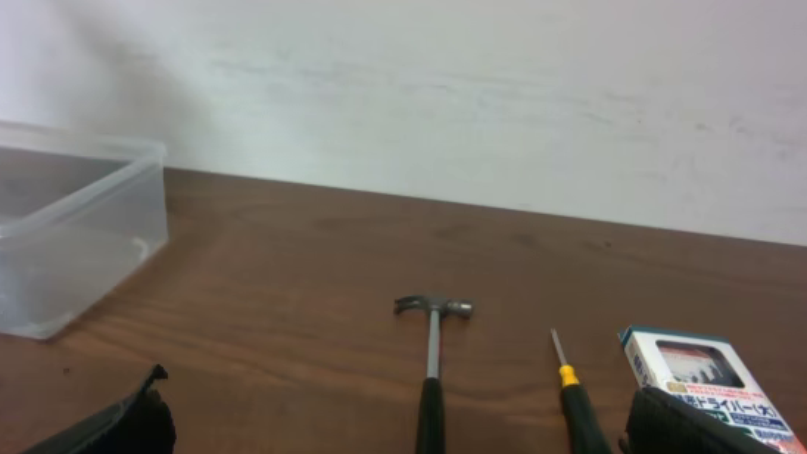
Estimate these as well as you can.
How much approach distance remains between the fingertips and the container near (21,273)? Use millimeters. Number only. 201
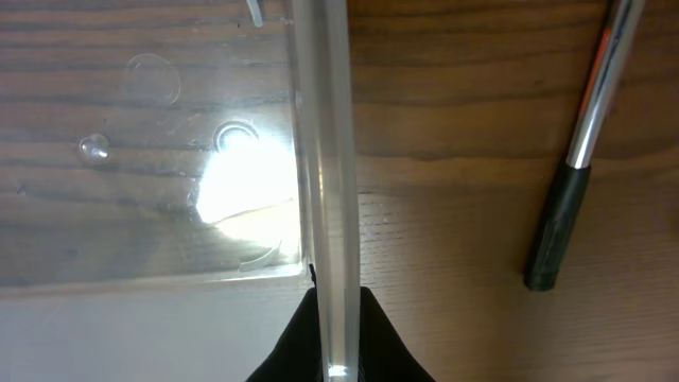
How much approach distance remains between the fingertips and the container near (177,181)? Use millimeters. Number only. 72
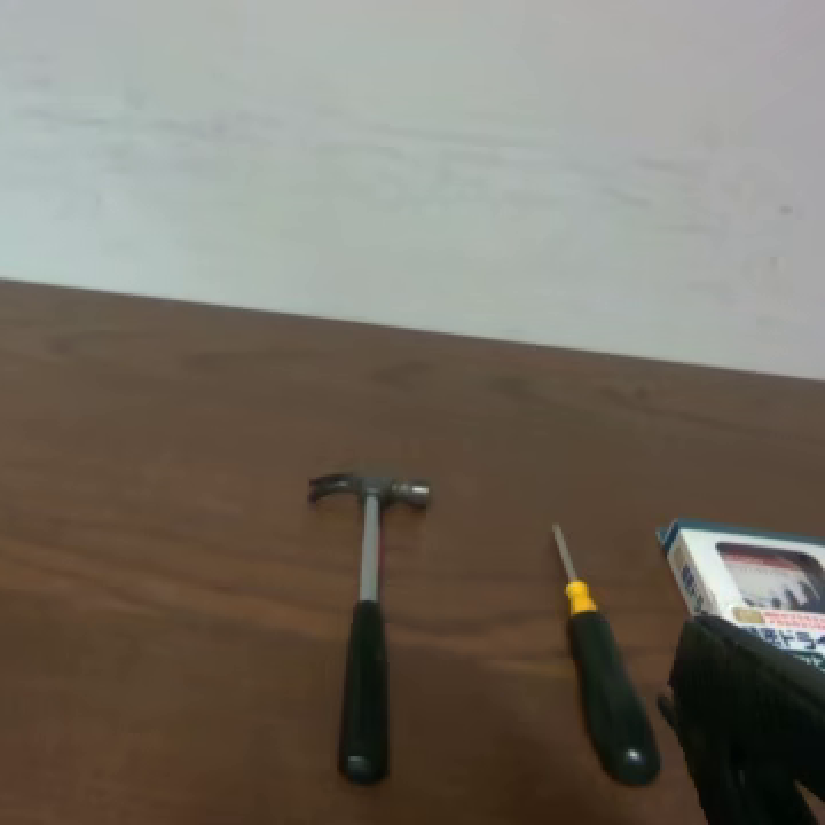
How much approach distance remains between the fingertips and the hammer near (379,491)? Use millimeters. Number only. 282
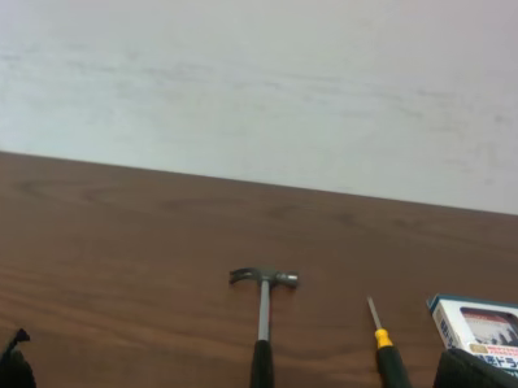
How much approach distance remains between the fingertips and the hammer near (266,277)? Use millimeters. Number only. 283
